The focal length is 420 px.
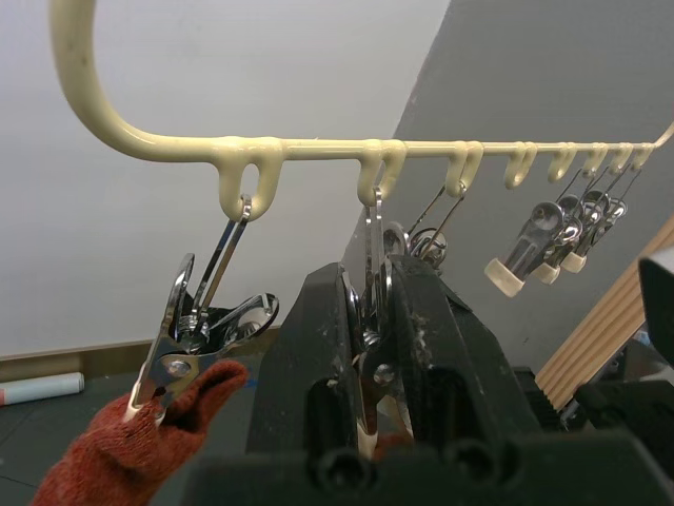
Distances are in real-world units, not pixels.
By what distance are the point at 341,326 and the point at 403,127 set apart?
0.89m

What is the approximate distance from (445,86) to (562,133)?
0.25 meters

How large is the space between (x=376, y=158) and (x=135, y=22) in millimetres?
680

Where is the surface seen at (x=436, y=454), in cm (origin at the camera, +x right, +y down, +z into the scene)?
(1.3, 2.6, 5.3)

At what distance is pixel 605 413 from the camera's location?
130 mm

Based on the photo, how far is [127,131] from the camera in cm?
7.7

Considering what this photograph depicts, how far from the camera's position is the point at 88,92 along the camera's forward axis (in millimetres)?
70

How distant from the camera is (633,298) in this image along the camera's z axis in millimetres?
417

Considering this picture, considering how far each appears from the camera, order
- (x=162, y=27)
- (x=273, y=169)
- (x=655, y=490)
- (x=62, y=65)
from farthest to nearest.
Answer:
(x=162, y=27) > (x=273, y=169) > (x=62, y=65) > (x=655, y=490)

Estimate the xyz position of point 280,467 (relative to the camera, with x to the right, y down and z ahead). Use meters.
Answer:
(-0.007, 0.027, 0.052)

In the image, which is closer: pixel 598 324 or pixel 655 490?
pixel 655 490

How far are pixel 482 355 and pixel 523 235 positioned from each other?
14.9cm

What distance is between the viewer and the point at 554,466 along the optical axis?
0.154 ft

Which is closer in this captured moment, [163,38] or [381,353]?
[381,353]

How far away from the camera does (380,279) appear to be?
0.09 meters

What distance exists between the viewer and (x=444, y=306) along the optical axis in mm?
75

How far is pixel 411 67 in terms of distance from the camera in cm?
91.2

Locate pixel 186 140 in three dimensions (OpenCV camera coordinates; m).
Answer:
(-0.030, -0.022, 0.083)

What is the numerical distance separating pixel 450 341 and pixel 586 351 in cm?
46.8

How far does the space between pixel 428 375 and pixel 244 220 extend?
5.5 centimetres

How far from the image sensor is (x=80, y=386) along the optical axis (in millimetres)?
867

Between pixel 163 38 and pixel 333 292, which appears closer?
pixel 333 292

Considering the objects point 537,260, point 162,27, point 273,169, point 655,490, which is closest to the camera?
point 655,490
